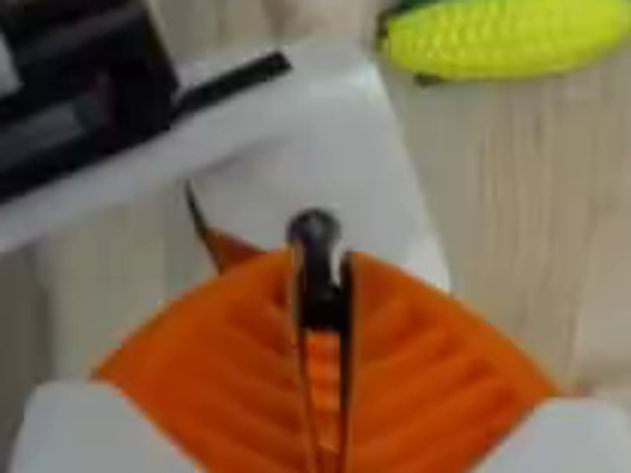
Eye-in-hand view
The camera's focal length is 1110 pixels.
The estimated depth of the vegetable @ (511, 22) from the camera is 14.2 inches.
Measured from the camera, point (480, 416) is 6.3 inches away.
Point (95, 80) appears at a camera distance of 6.9 inches.
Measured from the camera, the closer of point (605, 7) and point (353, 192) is point (353, 192).
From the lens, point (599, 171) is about 16.4 inches away.
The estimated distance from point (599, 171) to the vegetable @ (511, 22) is 3.3 inches.
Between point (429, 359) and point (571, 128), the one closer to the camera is point (429, 359).
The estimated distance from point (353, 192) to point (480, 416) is 2.4 inches.
